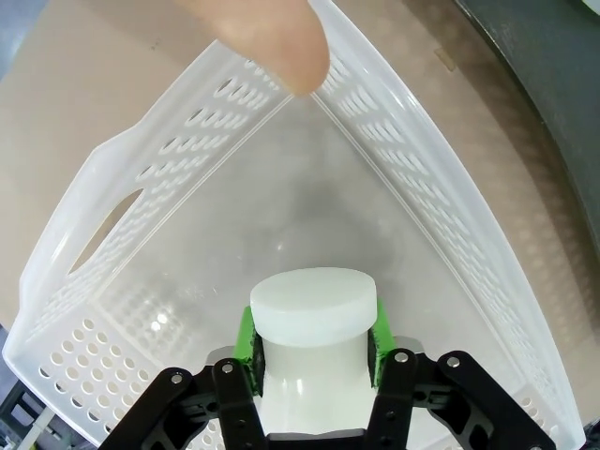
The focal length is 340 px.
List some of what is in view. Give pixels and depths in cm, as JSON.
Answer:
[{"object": "flask", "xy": [313, 329], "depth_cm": 11.5}]

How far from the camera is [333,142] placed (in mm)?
147

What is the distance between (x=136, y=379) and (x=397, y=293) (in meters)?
0.16

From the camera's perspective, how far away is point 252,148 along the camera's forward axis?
0.15 meters

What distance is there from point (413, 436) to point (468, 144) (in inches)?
8.16

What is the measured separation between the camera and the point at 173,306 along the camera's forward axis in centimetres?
18.0

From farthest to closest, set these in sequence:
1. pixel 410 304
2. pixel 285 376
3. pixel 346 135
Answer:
pixel 410 304 > pixel 346 135 > pixel 285 376

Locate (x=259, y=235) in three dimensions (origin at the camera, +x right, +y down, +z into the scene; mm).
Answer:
(-19, 3, 164)

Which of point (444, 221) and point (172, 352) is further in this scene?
point (172, 352)

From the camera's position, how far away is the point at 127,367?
17.7 cm

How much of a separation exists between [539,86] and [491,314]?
0.13 m

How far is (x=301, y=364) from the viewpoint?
118 mm

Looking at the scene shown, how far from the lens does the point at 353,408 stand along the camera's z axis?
0.12 metres

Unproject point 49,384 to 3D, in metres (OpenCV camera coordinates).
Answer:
(-0.130, 0.081, 0.128)

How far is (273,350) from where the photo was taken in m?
0.12

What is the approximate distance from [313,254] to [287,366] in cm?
6.1

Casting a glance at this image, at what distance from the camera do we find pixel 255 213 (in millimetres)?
160

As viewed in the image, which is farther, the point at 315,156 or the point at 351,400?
the point at 315,156
